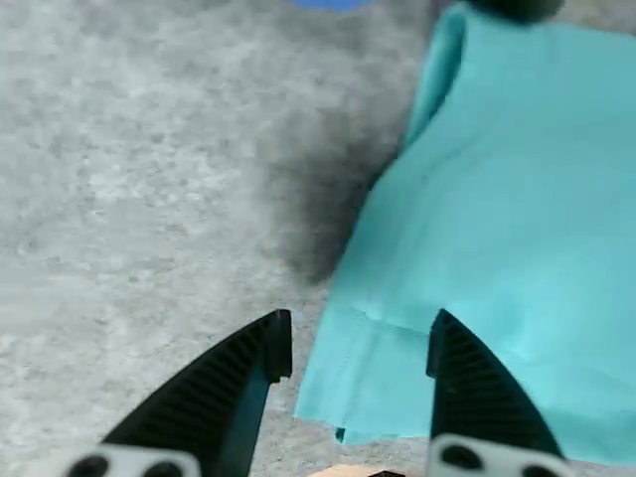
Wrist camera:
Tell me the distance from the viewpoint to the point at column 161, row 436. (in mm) 81 millimeters.
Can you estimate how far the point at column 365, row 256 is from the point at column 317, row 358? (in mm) 46 millimeters.
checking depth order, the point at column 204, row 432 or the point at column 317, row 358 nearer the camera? The point at column 204, row 432.
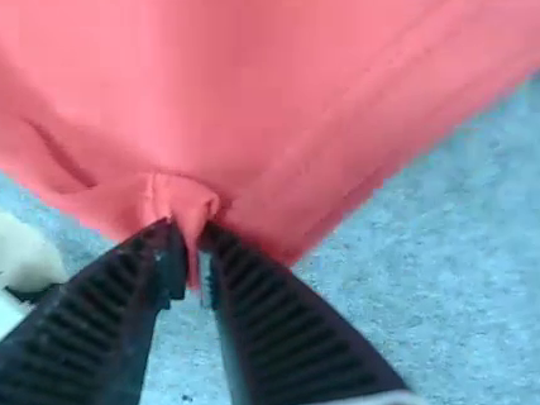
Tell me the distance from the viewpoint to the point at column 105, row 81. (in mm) 155 millimeters.
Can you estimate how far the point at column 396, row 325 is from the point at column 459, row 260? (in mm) 38 millimeters.
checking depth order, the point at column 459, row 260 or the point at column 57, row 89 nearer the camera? The point at column 57, row 89.
